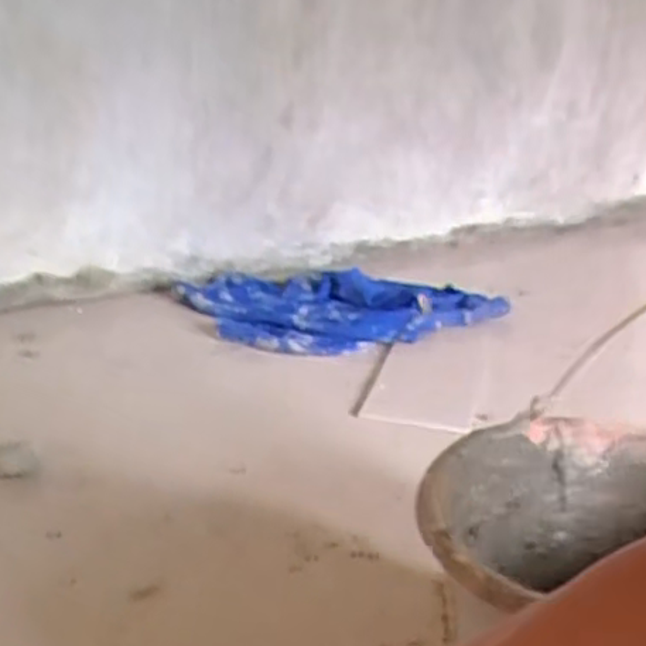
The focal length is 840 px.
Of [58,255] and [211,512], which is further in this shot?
[58,255]

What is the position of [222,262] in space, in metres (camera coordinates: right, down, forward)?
(-0.212, -0.129, 1.784)

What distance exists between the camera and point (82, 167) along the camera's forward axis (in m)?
1.54

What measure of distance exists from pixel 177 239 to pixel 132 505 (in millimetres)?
878

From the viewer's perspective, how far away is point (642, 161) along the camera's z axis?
246.9 cm

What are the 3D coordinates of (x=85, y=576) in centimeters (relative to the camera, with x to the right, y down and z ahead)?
(-22.1, 23.5, 79.2)

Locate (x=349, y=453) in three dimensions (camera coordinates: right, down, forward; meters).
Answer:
(0.036, 0.175, 1.131)

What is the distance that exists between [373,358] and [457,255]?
2.975ft

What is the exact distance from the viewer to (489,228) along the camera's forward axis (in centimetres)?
220.1

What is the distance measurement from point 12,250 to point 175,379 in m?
0.42

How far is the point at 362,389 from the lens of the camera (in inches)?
51.29

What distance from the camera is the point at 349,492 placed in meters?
0.96

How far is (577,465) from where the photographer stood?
27.43 inches

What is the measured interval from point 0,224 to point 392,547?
0.97 metres

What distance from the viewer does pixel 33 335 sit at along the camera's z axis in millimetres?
1376

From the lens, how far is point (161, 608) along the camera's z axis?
0.75m

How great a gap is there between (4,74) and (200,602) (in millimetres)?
1002

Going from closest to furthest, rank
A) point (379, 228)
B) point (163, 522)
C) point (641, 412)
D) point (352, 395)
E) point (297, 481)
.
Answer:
point (163, 522), point (297, 481), point (352, 395), point (641, 412), point (379, 228)

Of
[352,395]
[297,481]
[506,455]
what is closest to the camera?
[506,455]

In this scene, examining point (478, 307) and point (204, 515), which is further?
point (478, 307)

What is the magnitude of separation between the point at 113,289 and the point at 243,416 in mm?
528

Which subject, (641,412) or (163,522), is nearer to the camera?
(163,522)

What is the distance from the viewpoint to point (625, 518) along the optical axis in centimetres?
70.6
